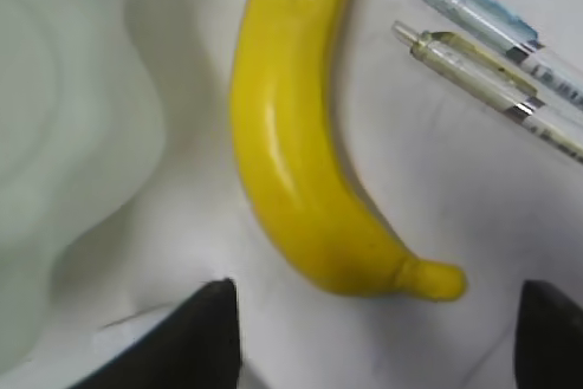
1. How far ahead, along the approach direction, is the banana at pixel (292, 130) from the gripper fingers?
87 mm.
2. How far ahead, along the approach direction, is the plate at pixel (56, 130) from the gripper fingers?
118 mm.
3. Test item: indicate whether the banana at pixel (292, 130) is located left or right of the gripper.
Left.
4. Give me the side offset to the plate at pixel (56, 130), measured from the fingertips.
122 mm left.
